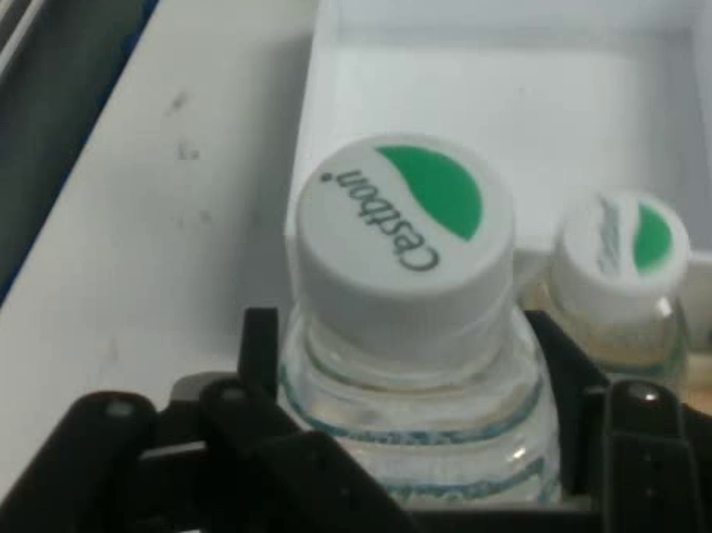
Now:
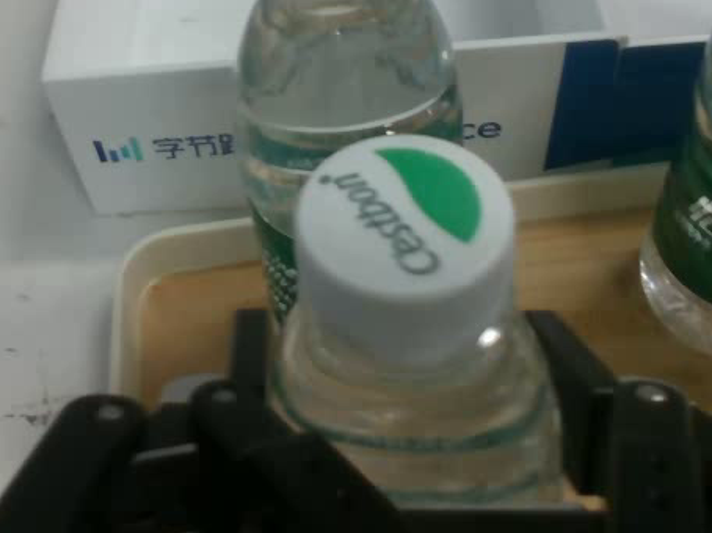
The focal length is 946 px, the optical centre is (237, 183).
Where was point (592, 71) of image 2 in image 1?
out of view
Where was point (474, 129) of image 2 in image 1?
hidden
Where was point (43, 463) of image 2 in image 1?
on the gripper
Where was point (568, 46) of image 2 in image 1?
out of view
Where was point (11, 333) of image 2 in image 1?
hidden
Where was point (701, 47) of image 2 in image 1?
out of view
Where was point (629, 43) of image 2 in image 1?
out of view
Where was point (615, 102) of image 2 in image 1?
out of view
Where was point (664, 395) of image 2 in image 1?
on the gripper
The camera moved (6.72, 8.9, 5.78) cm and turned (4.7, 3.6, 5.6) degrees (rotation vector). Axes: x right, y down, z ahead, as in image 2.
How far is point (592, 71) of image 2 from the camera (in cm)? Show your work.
Same point in image 1: out of view, so can't triangulate
Estimated depth ≈ 31.6 cm
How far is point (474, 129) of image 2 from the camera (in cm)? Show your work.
Same point in image 1: hidden, so can't triangulate
Estimated depth ≈ 34.1 cm
